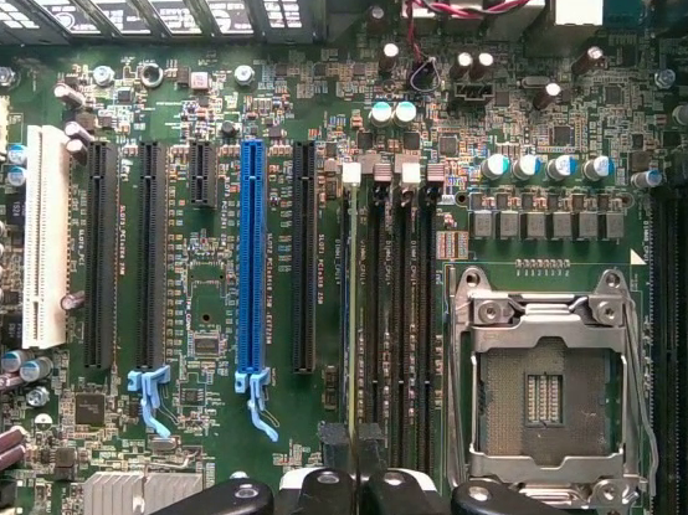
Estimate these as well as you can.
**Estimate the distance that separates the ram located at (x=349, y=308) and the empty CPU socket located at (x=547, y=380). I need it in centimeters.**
around 8.4cm

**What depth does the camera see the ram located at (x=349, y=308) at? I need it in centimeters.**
around 19.4cm

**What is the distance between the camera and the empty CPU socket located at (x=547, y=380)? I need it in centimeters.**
around 19.7cm

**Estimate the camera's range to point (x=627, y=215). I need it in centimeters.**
around 20.1cm

